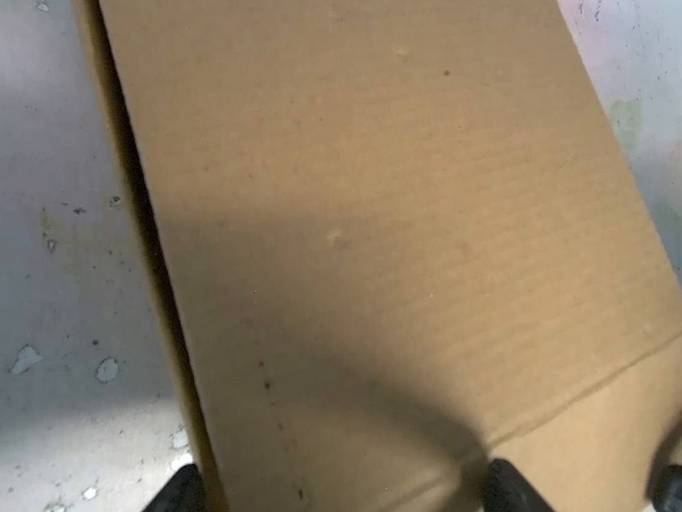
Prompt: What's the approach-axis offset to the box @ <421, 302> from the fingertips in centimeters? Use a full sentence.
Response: Along the gripper's pointing direction, the box @ <421, 302> lies ahead of the fingertips by 2.1 cm.

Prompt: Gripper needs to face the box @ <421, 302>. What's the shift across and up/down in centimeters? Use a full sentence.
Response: To line the gripper up with the box @ <421, 302>, it should move 2.0 cm to the right and 3.0 cm up.

